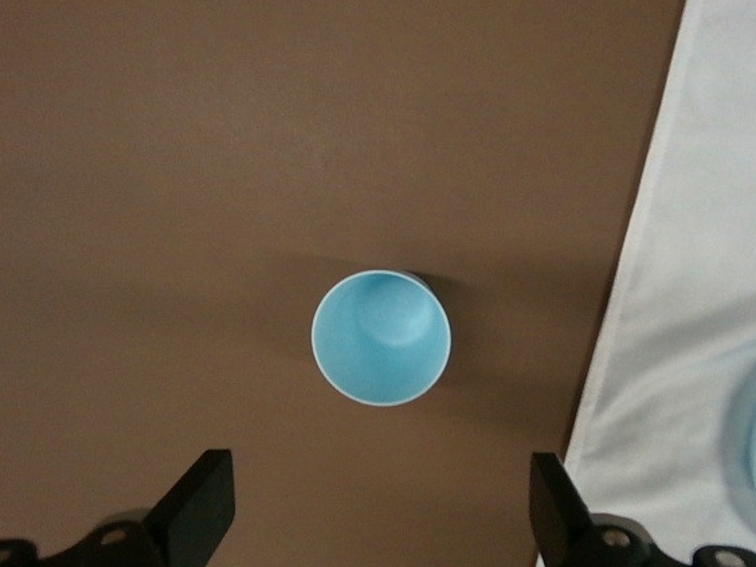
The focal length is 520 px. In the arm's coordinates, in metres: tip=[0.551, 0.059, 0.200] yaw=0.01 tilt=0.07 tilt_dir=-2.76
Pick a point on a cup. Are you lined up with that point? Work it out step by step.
Cup: pixel (380, 333)
Spot straight below the gripper: (416, 349)
Gap right in the image ≈ -0.026 m
Gap up in the image ≈ 0.007 m
Image right, in the arm's axes = (cos(yaw), sin(yaw)) = (cos(0.01), sin(0.01)) = (1.000, 0.010)
Image up, in the arm's axes = (-sin(yaw), cos(yaw)) = (-0.010, 1.000)
Move = gap right * image right + gap up * image up = -0.026 * (1.000, 0.010) + 0.007 * (-0.010, 1.000) = (-0.026, 0.007) m
Target = tip + move = (0.551, 0.059) + (-0.026, 0.007) = (0.525, 0.066) m
Length of the move = sqrt((-0.026)^2 + 0.007^2) = 0.027 m
Lined up (within 0.02 m)? 0.027 >= 0.02, so no
